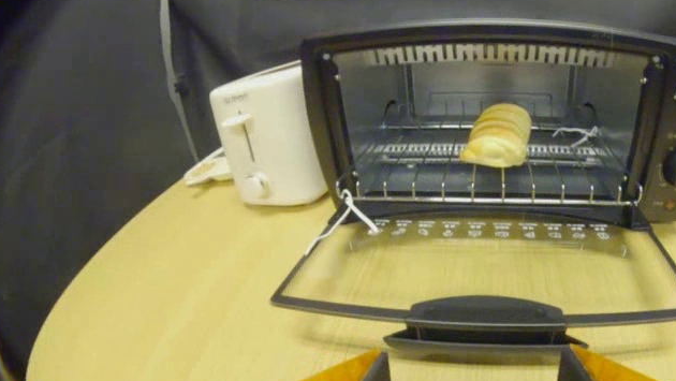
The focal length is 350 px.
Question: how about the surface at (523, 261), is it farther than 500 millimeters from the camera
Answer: nope

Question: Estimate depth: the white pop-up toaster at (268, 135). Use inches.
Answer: 12.6 inches

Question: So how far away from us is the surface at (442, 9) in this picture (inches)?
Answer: 20.4 inches

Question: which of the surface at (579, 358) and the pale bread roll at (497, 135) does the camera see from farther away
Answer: the pale bread roll at (497, 135)

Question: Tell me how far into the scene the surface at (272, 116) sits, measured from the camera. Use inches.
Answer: 12.1 inches

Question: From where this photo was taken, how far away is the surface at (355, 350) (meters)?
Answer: 0.190 meters

